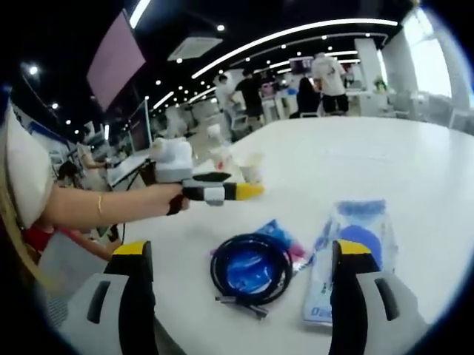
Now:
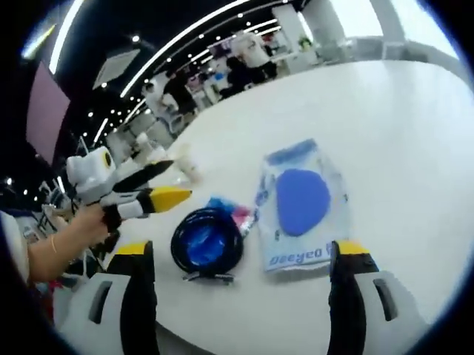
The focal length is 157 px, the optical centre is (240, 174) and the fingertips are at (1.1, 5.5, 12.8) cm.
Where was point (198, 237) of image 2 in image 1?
[244, 260]
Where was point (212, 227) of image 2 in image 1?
[262, 255]
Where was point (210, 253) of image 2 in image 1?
[251, 280]
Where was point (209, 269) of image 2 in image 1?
[244, 296]
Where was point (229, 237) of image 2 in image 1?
[277, 271]
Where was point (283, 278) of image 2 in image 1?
[317, 330]
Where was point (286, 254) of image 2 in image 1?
[327, 309]
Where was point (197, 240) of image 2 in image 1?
[242, 263]
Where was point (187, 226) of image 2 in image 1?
[236, 246]
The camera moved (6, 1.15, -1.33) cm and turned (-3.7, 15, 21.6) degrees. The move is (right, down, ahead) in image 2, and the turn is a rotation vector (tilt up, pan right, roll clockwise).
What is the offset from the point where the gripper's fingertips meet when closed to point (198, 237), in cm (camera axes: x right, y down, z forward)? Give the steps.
Match in image 1: (244, 260)
Lens distortion: too large to triangulate
Depth ≈ 22.1 cm
Right of the camera ≈ -6.4 cm
Down from the camera ≈ 9.7 cm
Offset = (right, down, depth) − fingertips = (-6.4, 9.7, 22.1) − (1.1, 5.5, 12.8) = (-7.5, 4.2, 9.3) cm
Between the fingers? no
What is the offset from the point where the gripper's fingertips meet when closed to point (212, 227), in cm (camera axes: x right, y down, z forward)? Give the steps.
Match in image 1: (262, 255)
Lens distortion: too large to triangulate
Depth ≈ 22.6 cm
Right of the camera ≈ -4.2 cm
Down from the camera ≈ 8.0 cm
Offset = (right, down, depth) − fingertips = (-4.2, 8.0, 22.6) − (1.1, 5.5, 12.8) = (-5.3, 2.5, 9.8) cm
Between the fingers? no
